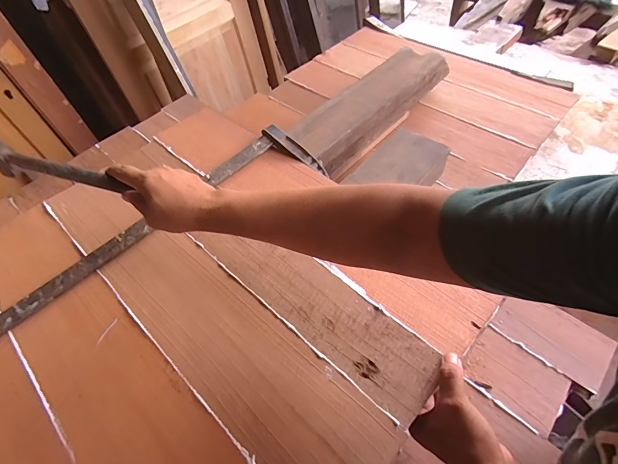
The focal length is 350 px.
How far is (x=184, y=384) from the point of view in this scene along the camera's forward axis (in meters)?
0.432

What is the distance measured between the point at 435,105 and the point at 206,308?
77.7 cm

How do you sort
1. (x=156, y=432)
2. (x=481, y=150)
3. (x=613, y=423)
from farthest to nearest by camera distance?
(x=481, y=150), (x=156, y=432), (x=613, y=423)

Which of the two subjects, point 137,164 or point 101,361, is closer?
point 101,361

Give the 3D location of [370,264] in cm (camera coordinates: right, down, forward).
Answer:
(6.8, 3.5, 39.0)

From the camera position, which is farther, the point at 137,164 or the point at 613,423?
the point at 137,164

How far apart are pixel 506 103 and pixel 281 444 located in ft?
3.045

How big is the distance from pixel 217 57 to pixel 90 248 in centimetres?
157.1

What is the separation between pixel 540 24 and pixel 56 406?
1696 mm

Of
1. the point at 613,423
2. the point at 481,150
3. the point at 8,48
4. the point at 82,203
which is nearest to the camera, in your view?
the point at 613,423

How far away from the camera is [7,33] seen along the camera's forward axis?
4.639ft

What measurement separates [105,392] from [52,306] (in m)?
0.169

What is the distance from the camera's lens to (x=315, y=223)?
1.284 feet

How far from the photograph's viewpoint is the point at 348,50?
111.2 centimetres

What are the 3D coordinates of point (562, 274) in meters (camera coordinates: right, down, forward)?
(0.175, 0.029, 0.245)

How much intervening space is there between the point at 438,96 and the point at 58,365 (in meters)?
0.986

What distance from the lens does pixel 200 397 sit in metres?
0.421

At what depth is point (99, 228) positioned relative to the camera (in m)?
0.604

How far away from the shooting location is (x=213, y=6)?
1728 millimetres

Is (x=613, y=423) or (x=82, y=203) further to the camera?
(x=82, y=203)

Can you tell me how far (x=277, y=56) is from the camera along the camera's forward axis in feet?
6.923

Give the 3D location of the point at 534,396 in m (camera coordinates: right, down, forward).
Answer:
(0.326, 0.238, 0.513)

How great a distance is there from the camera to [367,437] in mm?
380
